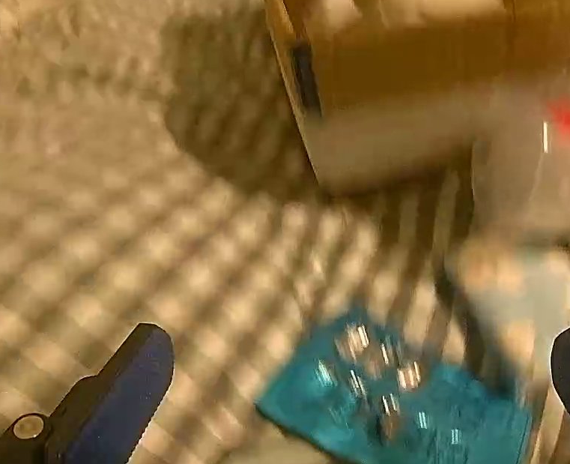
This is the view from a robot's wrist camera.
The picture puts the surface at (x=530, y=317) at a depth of 16.8cm.
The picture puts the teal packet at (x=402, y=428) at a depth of 14.9cm.
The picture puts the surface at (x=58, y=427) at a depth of 7.3cm.
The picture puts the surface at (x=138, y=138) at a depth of 21.8cm.
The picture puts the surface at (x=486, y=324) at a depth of 17.6cm.
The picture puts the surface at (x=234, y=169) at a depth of 24.6cm.
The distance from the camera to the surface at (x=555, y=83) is 18.3cm.
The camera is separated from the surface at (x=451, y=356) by 17.9cm.
